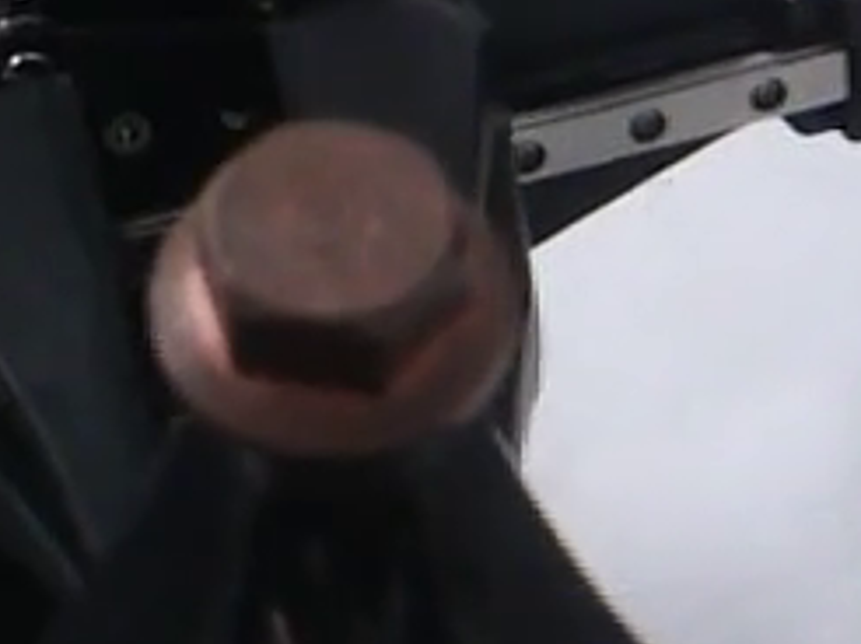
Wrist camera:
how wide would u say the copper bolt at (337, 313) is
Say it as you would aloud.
Two centimetres.

